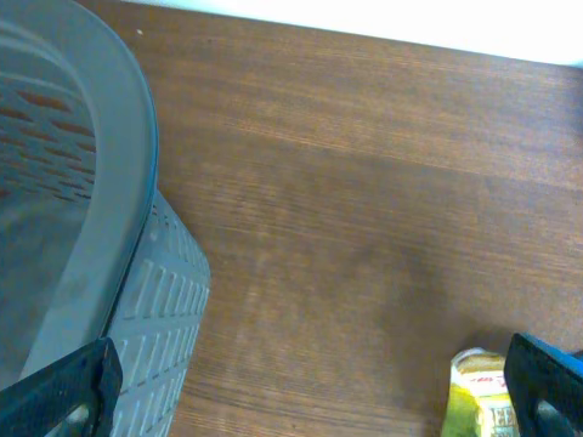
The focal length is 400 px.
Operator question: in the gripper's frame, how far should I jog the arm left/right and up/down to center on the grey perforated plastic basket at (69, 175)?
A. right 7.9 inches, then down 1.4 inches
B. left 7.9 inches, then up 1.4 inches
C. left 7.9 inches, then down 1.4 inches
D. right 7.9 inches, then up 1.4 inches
C. left 7.9 inches, then down 1.4 inches
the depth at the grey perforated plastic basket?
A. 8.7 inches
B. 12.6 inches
B. 12.6 inches
